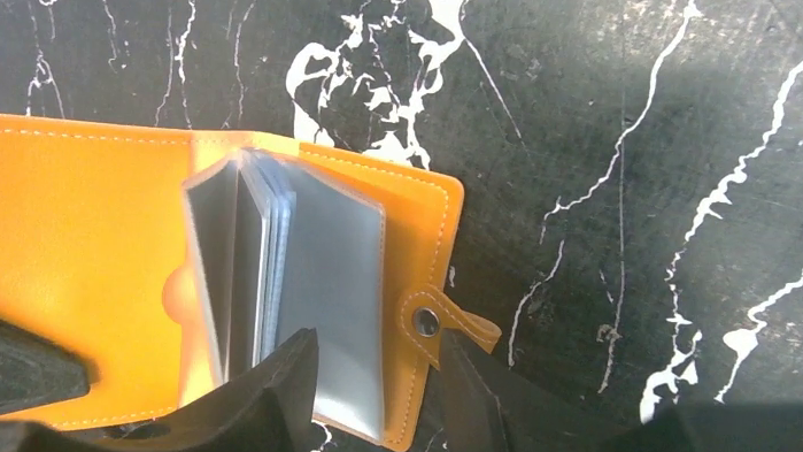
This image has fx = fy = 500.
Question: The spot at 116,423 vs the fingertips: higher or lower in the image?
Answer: lower

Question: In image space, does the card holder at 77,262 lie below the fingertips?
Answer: no

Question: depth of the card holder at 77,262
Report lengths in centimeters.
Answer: 14.3 centimetres

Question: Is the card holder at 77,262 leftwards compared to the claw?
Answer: yes

